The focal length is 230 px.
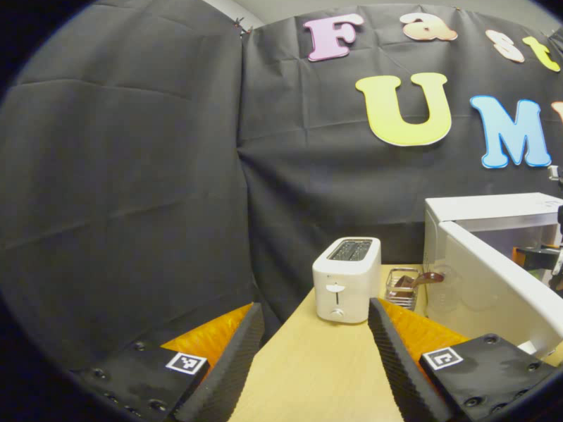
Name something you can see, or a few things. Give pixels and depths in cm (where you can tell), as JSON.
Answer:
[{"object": "wooden table", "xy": [310, 382]}, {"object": "small wire rack", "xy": [405, 287]}, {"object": "white toaster", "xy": [345, 280], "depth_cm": 42.5}]

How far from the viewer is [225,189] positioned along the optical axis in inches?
30.66

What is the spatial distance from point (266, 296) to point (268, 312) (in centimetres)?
8.5

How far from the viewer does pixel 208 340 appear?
0.094 meters

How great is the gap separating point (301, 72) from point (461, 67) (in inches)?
26.40

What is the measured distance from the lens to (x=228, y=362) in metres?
0.076

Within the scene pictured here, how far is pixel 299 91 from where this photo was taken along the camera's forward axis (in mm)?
781

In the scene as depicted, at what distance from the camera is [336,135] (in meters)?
0.730

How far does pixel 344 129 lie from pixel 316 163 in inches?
6.63

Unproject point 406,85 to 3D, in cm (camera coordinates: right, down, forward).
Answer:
(44.4, -52.5, 61.0)

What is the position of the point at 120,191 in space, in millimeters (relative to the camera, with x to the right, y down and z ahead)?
(-423, -50, 475)

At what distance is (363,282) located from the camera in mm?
417

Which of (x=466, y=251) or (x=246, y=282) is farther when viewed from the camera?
(x=246, y=282)

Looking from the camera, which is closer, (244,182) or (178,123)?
(178,123)

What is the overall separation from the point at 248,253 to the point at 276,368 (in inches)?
21.10

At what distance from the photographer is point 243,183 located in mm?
855

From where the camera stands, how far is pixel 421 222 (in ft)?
2.116
